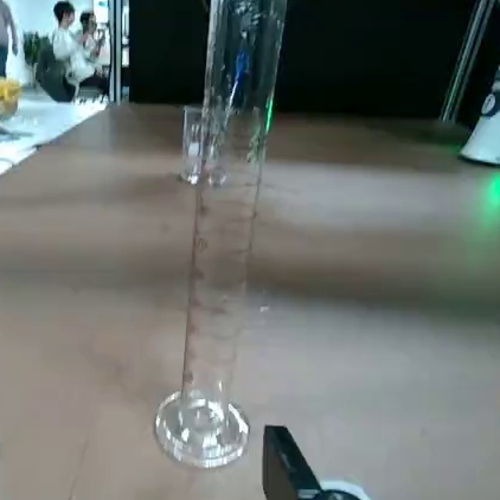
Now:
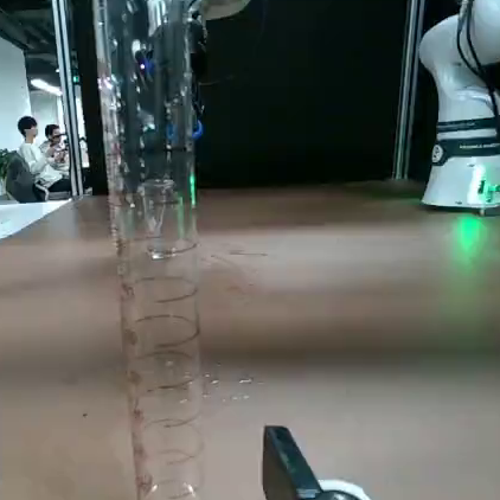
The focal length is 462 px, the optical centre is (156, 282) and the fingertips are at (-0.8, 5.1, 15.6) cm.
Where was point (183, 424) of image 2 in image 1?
[226, 340]
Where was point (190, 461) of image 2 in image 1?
[223, 366]
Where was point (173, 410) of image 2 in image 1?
[220, 329]
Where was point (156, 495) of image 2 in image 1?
[194, 386]
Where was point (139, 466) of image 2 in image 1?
[186, 364]
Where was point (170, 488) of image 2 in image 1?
[204, 382]
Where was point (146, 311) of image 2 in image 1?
[212, 243]
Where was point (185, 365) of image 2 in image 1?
[234, 297]
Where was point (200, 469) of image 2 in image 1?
[230, 372]
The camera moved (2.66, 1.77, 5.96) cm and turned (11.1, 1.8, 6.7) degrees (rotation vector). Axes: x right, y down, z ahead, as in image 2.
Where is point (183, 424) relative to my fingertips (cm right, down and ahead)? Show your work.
Same point in image 1: (226, 340)
Lens distortion: small
With the camera's turn undone = (226, 340) rotated by (-11.1, -1.8, -6.7) degrees = (226, 425)
Shift in x = 226 - 183 = 43 px
Pixels from centre = 226 - 156 = 70 px
Depth = (focal length * move right - pixels from centre * move ahead) / shift = (462 * 2.66 - 70 * 5.96) / 43 = (1228.92 - 417.2) / 43 = 811.72 / 43 = 18.9 cm
Right of the camera = (x - centre x) * depth / focal length = (183 - 156) * 18.9 / 462 = 1.1 cm
Down from the camera = (y - centre y) * depth / focal length = (424 - 282) * 18.9 / 462 = 5.8 cm
From the fingertips = (right, down, depth) - fingertips = (1.1, 5.8, 18.9) - (-0.8, 5.1, 15.6) = (1.9, 0.7, 3.3) cm
Would closing now pinch that exact spot? no
